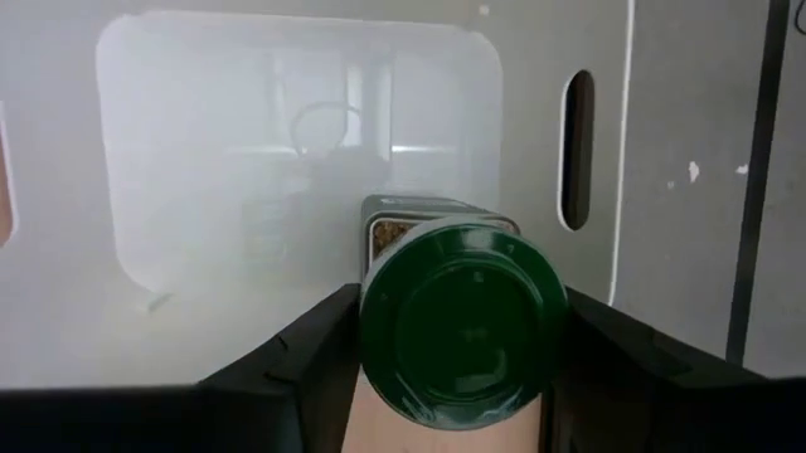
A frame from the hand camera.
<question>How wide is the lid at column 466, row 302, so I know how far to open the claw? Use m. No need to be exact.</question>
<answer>0.04 m</answer>
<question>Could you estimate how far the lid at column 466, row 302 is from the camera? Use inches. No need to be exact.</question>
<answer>Somewhere near 3 in.</answer>
